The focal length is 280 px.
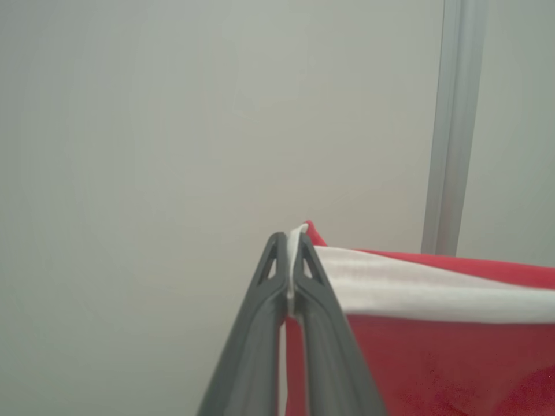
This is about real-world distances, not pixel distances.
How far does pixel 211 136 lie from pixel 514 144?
375mm

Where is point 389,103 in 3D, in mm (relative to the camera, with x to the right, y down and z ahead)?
(135, -126, 334)

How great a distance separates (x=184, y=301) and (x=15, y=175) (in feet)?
0.707

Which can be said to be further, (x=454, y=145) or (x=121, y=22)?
(x=454, y=145)

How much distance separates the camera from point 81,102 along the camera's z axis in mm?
288

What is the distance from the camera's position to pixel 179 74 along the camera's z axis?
0.965ft

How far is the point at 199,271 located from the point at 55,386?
22.6cm

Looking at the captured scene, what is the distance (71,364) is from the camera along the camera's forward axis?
343mm

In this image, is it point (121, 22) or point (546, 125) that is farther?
point (546, 125)

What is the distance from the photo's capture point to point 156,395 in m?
0.366

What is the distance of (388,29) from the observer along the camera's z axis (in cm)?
32.2

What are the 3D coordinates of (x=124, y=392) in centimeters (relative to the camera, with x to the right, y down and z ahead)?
(-18.7, 22.6, 35.8)

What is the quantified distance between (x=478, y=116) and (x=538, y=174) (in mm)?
121

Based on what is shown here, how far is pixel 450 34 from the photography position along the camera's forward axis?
13.55 inches

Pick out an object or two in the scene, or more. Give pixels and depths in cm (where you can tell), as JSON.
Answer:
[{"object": "white band", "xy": [446, 292]}, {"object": "metal post", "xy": [455, 115], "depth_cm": 34.9}]

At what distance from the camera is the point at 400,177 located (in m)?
0.327

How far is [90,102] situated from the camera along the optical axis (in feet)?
0.947
